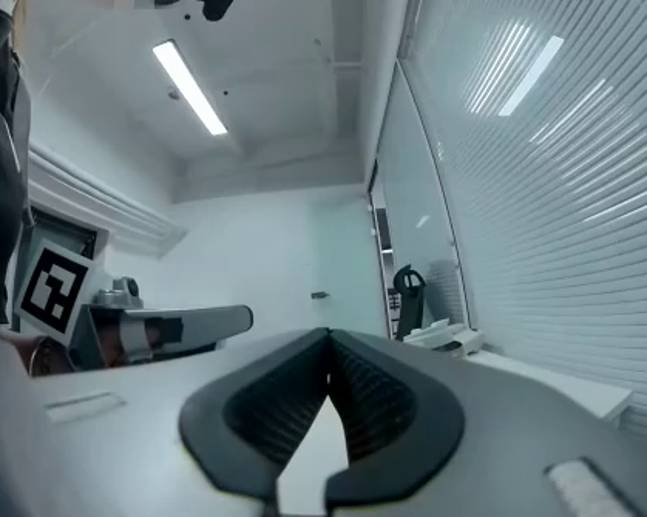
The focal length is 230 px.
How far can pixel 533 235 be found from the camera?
1.595 ft

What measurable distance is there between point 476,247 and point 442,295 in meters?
0.418

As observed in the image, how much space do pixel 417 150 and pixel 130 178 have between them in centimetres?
333.1

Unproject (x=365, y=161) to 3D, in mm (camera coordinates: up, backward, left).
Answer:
(1230, -2759, -533)

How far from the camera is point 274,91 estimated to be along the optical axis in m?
2.378

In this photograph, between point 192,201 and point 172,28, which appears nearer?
point 172,28

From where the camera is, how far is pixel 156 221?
8.795ft

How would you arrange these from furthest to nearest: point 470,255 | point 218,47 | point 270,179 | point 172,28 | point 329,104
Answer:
point 270,179, point 329,104, point 218,47, point 172,28, point 470,255

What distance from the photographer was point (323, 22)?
4.885ft

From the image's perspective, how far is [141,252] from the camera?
278.4 cm

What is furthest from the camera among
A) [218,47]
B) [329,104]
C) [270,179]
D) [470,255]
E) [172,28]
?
[270,179]

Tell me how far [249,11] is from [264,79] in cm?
84.0

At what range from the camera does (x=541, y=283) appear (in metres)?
0.480

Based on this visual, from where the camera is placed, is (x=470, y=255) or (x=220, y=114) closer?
(x=470, y=255)

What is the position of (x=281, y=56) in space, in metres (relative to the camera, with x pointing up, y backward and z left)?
(2.112, -1.887, 0.472)

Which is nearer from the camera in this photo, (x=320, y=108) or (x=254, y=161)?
(x=320, y=108)

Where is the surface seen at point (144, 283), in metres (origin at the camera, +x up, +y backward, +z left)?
(-0.424, -2.844, 2.467)

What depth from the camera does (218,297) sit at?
3004 millimetres

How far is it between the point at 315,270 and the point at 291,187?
4.006 feet

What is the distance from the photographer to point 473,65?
520mm

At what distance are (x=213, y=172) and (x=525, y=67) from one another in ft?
12.665

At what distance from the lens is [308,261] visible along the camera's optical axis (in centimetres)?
295.0

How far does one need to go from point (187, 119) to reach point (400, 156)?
2.853 m
